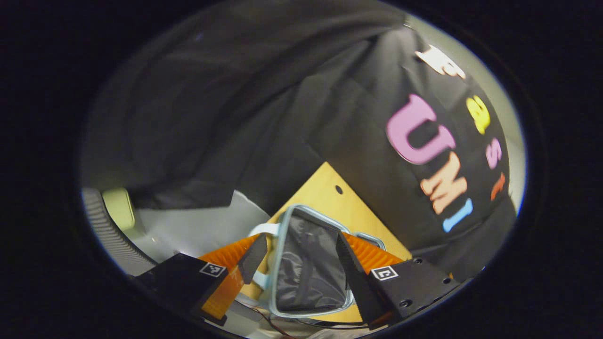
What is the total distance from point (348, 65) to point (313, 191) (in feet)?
2.070

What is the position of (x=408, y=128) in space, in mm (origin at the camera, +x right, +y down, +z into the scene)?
(457, -211, 502)

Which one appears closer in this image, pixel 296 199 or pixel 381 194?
pixel 296 199

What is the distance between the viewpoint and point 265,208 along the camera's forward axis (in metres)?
1.009

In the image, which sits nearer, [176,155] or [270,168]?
[176,155]

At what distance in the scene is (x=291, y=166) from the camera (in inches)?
31.53

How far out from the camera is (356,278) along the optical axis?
0.217 feet

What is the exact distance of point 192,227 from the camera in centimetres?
67.0

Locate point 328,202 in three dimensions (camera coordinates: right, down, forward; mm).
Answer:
(96, 123, 516)

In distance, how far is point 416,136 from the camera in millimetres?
497

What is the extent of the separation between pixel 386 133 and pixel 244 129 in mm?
615

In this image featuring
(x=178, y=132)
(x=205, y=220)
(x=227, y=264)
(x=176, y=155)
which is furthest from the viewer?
(x=205, y=220)

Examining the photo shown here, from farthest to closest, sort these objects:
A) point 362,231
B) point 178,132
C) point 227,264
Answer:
point 362,231 → point 178,132 → point 227,264

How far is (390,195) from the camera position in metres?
0.652

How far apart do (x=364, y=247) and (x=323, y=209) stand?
0.378 metres

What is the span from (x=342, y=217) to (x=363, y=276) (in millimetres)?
481

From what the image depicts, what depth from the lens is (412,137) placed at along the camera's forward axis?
50.7 cm

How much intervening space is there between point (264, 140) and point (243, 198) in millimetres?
580

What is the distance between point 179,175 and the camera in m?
0.510

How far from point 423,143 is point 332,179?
18.61 inches

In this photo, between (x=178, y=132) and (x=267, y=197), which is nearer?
(x=178, y=132)

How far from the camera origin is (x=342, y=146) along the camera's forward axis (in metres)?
0.665

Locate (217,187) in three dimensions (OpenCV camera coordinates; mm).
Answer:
(-477, 100, 763)
